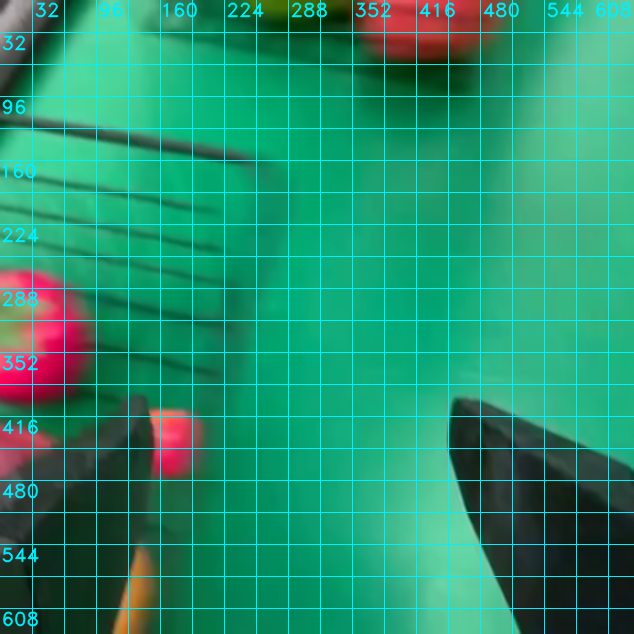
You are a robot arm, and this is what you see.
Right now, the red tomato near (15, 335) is one hundred ninety-two millimetres from the gripper tips.
